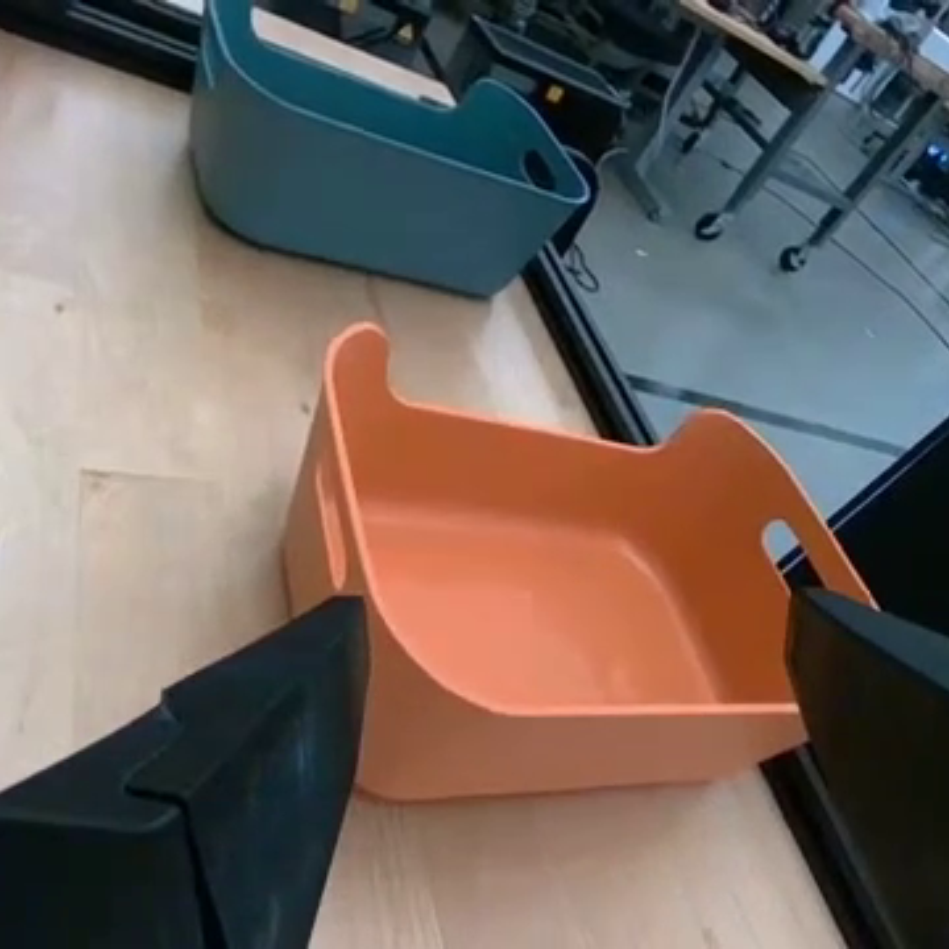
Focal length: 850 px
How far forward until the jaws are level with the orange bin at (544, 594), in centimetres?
21.3
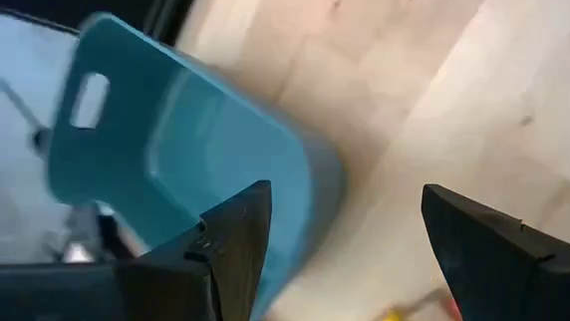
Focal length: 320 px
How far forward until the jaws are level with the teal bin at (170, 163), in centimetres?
17.0
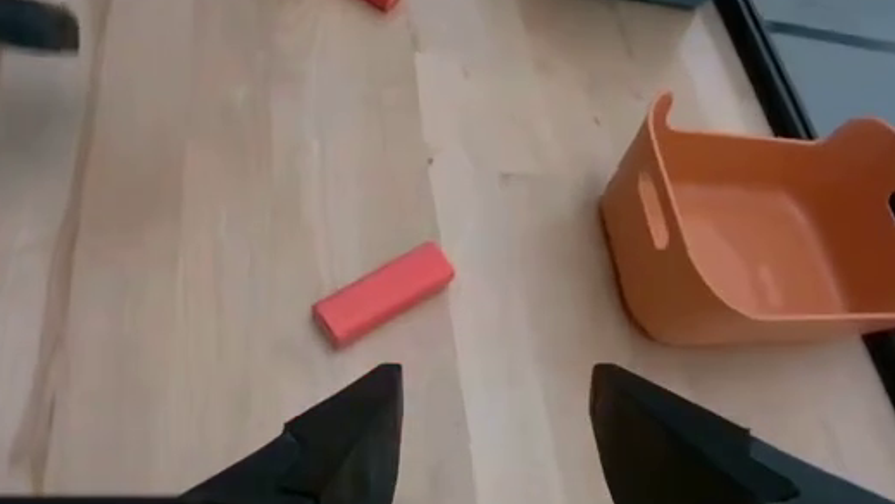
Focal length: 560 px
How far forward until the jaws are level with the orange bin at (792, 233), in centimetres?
30.0
